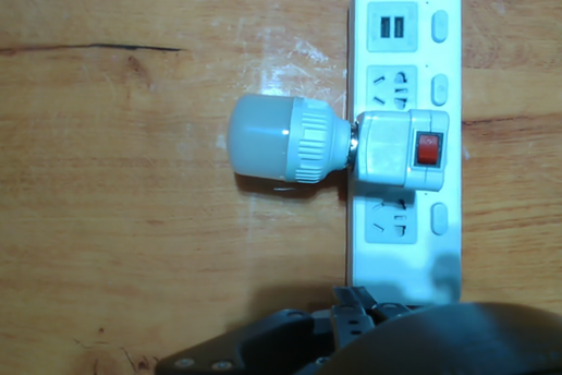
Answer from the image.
Which side of the socket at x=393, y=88 needs a block so the bulb can't slide sideways into it, right or left, from the camera's view?
Answer: Left
To put the bulb on the opposite side of the socket in the camera's view, should it be moved left or right?
Answer: Right
Would the red switch have to move rightward in the picture to reach its centre?
Answer: No
Placing a thin print of this photo face up on a lightbox and looking down, which side would the red switch appear on: right or left?
Answer: Right
